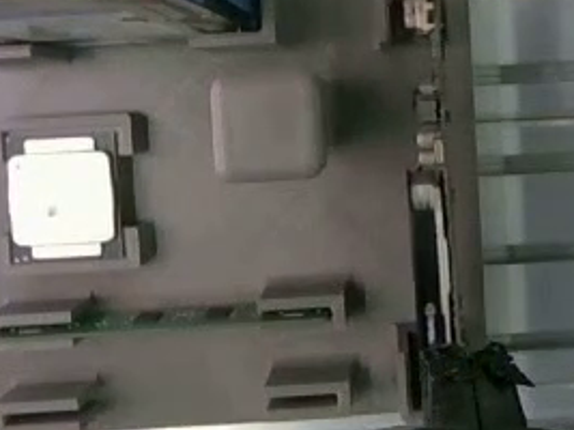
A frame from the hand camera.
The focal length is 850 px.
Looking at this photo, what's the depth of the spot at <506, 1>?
Roughly 35.4 centimetres.
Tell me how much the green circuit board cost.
I can't tell the circuit board's price from the photo.
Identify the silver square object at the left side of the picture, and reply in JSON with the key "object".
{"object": "computer processor (CPU)"}
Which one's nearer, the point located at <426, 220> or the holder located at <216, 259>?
The point located at <426, 220> is nearer the lens.
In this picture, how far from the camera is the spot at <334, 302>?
Maybe 35.3 centimetres.
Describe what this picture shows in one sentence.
A gray board seen from above holds a silver computer processor in a holder, a green circuit board standing on edge between slotted supports, and a raised rounded square block, with a black gripper at the lower right.
